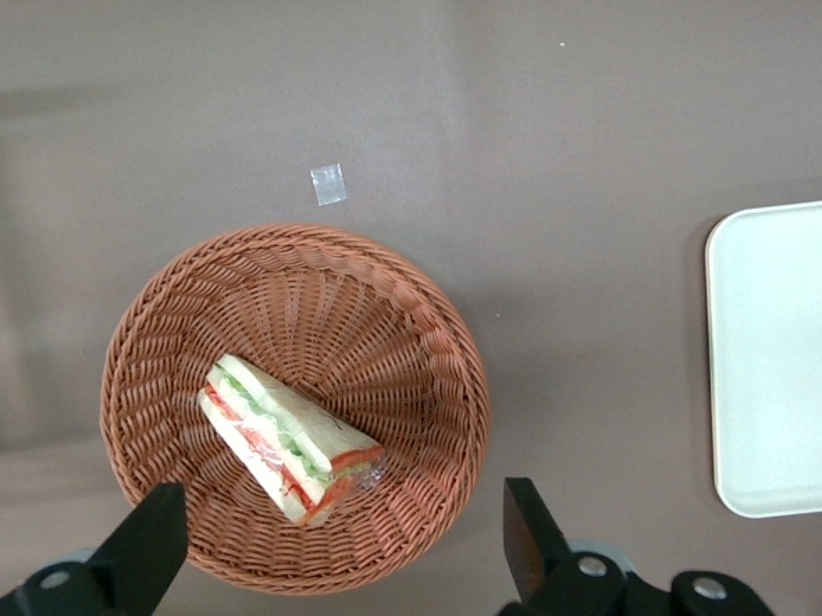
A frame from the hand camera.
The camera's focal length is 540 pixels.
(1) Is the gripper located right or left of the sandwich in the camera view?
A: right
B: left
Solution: A
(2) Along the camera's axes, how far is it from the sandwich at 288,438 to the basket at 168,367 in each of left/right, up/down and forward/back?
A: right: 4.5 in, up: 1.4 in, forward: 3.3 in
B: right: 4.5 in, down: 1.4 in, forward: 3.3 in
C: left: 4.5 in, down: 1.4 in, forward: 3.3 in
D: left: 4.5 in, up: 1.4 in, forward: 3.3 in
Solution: D
